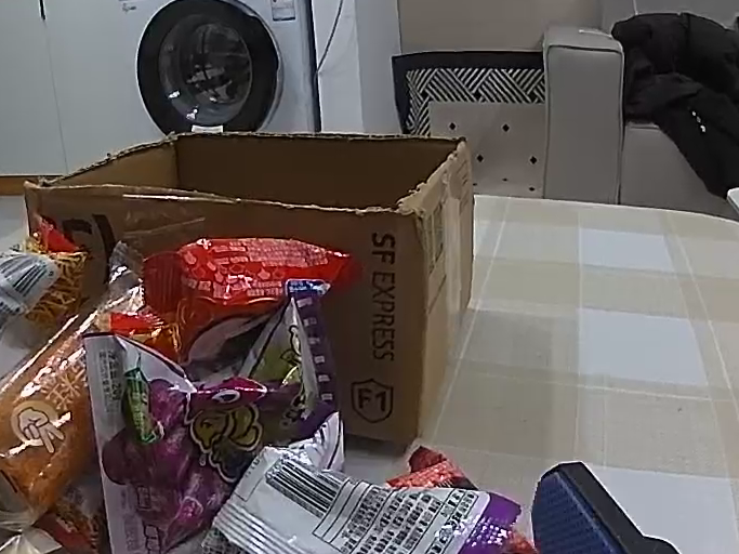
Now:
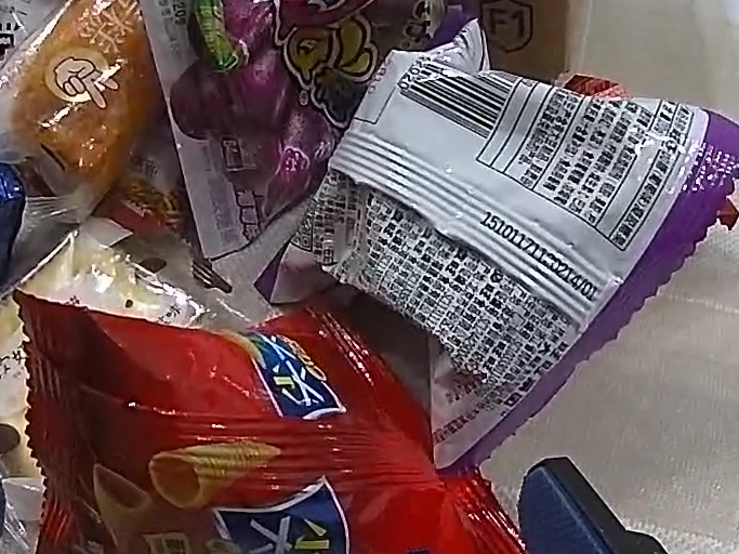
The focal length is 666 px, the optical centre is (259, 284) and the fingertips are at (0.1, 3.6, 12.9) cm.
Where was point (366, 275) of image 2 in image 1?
out of view
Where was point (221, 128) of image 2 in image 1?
[138, 480]
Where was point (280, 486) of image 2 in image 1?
out of view
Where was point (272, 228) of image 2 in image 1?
out of view
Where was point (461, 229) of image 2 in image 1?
out of view
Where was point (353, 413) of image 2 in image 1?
out of view
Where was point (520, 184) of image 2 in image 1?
[340, 552]
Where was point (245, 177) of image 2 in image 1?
[152, 517]
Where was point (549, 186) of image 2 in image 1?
out of view
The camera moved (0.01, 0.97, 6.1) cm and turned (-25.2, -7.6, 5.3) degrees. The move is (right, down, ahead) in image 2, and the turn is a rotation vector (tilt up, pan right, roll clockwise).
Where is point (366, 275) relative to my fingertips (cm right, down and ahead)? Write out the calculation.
Same point in image 1: out of view, so can't triangulate
Estimated depth ≈ 12.8 cm
Right of the camera = (x − centre x) × depth ÷ focal length = (366 − 259) × 12.8 ÷ 666 = 2.1 cm
Down from the camera = (y − centre y) × depth ÷ focal length = (275 − 284) × 12.8 ÷ 666 = -0.2 cm
Offset = (right, down, depth) − fingertips = (2.1, -0.2, 12.8) − (0.1, 3.6, 12.9) = (2.0, -3.8, -0.1) cm
Between the fingers? no
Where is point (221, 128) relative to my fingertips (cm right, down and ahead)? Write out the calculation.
Same point in image 1: (138, 480)
Lens distortion: too large to triangulate
Estimated depth ≈ 16.7 cm
Right of the camera = (x − centre x) × depth ÷ focal length = (221 − 259) × 16.7 ÷ 666 = -1.0 cm
Down from the camera = (y − centre y) × depth ÷ focal length = (128 − 284) × 16.7 ÷ 666 = -3.9 cm
Offset = (right, down, depth) − fingertips = (-1.0, -3.9, 16.7) − (0.1, 3.6, 12.9) = (-1.1, -7.5, 3.8) cm
Between the fingers? no
